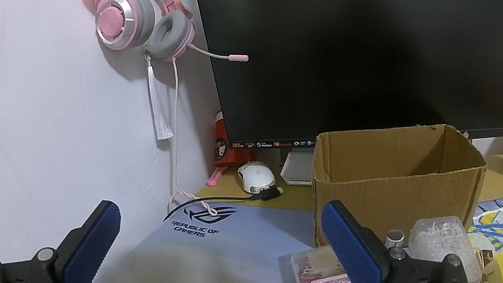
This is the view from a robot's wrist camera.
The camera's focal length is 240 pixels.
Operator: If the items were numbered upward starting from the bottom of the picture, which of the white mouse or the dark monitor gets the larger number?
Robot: The dark monitor
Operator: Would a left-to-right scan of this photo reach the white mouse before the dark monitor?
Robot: Yes
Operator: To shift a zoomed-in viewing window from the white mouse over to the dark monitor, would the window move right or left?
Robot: Right
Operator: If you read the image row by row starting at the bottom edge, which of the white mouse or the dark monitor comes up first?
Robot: The white mouse
